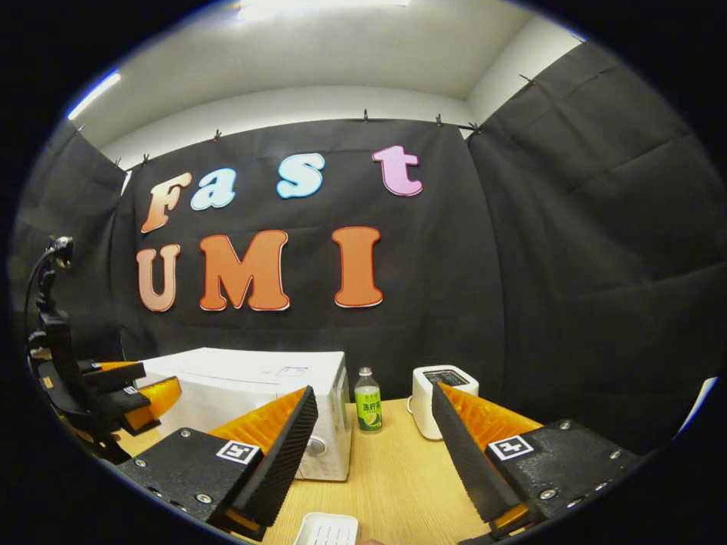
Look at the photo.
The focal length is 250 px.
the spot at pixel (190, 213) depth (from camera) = 80.1 centimeters
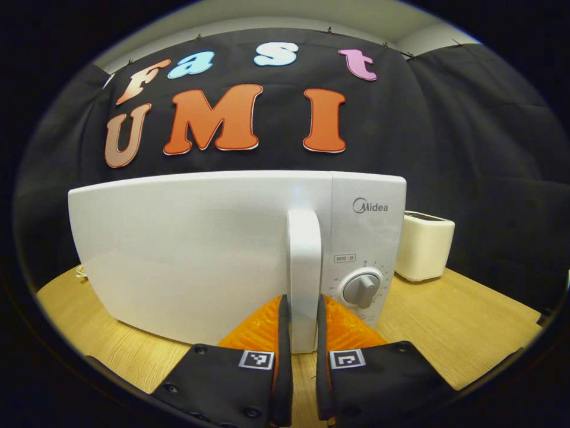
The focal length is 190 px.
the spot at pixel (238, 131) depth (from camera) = 59.4 centimeters
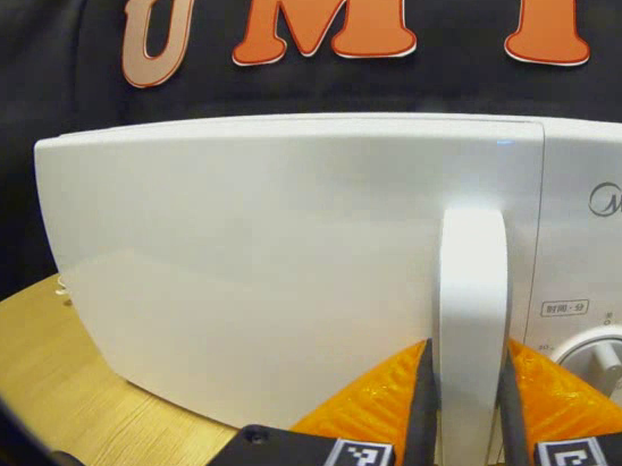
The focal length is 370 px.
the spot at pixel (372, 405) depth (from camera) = 10.6 centimeters
